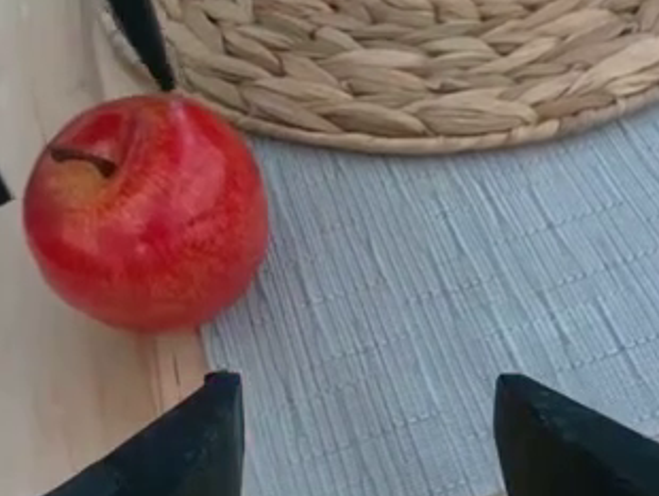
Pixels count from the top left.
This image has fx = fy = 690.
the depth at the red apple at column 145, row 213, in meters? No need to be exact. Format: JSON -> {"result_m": 0.20}
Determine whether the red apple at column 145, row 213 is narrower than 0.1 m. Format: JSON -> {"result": true}
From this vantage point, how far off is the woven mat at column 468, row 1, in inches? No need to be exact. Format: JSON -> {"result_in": 12}
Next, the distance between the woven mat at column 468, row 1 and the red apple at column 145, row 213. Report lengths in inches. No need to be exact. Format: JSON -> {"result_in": 8}
